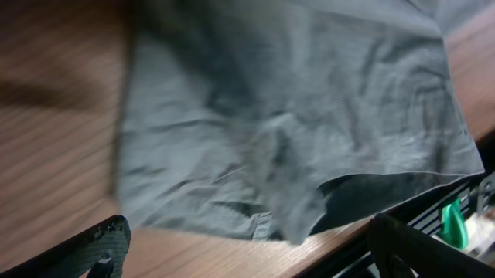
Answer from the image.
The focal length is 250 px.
<question>Estimate how much forward motion is left before the fingertips draw even with the grey cloth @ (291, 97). (Unit: m) No need to be exact. Format: JSON</question>
<answer>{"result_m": 0.09}</answer>
<question>Would the gripper have to move left or right to meet the grey cloth? Format: JSON</question>
<answer>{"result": "right"}</answer>
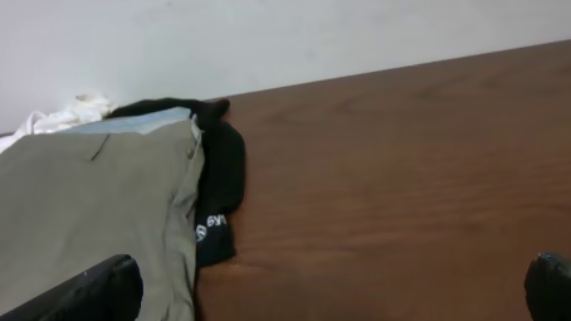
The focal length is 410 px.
<question>Estimate how much forward motion is left before the fingertips draw even with the grey cloth @ (82, 198). (Unit: m) No need to be exact. Format: JSON</question>
<answer>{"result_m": 0.23}</answer>
<question>Would the gripper have to move left or right to meet the grey cloth @ (82, 198)? Format: JSON</question>
<answer>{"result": "left"}</answer>
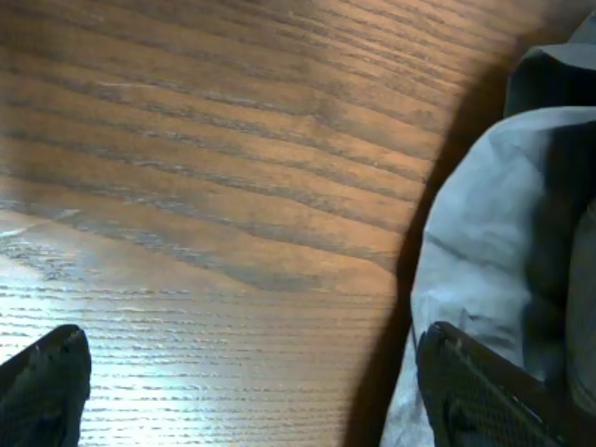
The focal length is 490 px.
<question>Estimate how much forward motion is left before the fingertips draw even with the grey cloth @ (578, 223). (Unit: m) No need to be exact. Format: JSON</question>
<answer>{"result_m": 0.11}</answer>
<question>Would the gripper have to move left or right to meet the grey cloth @ (578, 223)? Format: JSON</question>
<answer>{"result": "right"}</answer>
